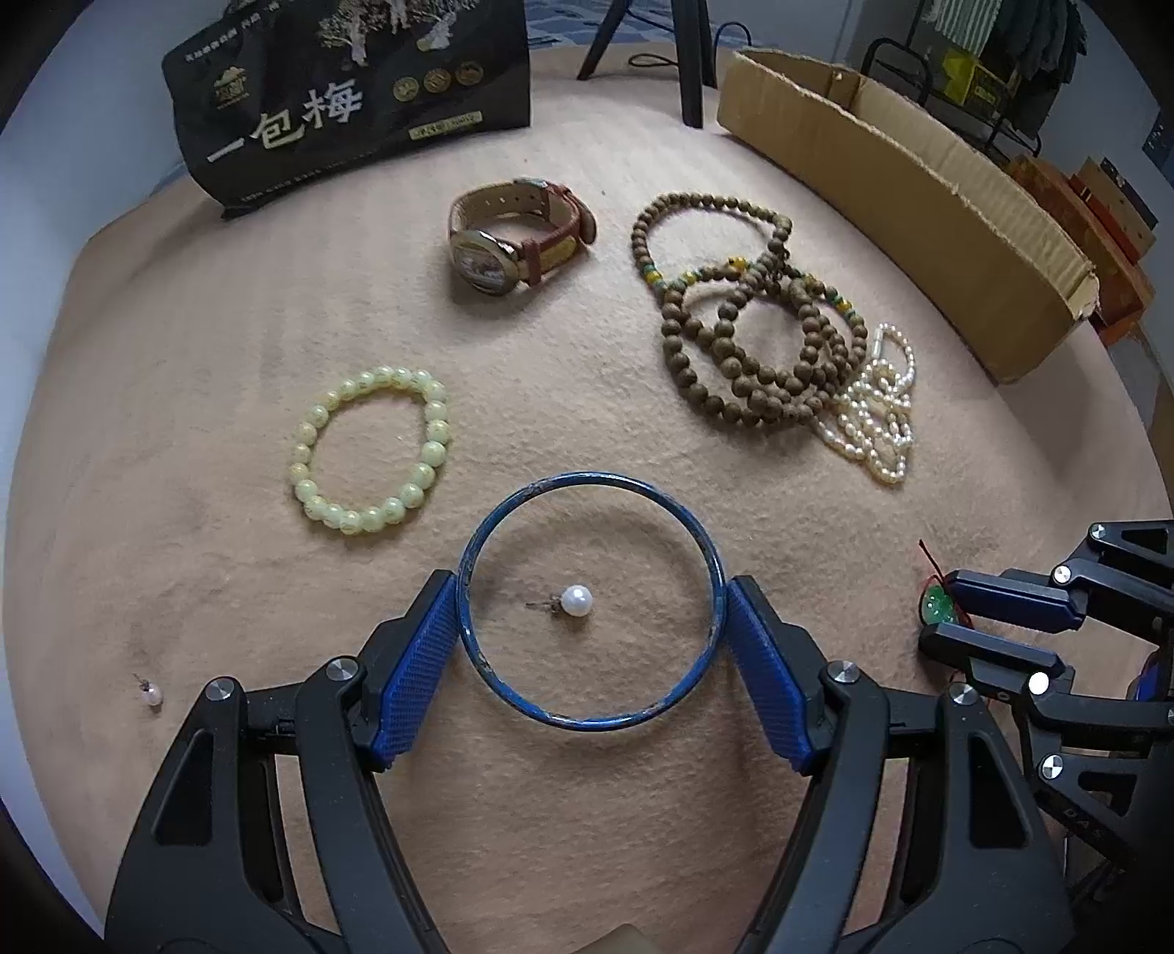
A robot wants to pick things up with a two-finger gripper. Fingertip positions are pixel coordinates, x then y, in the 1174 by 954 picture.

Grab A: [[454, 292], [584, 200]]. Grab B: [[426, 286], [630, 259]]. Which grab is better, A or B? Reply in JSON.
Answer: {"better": "A", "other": "slips"}

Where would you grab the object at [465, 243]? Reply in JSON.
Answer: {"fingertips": [[429, 250], [616, 224]]}

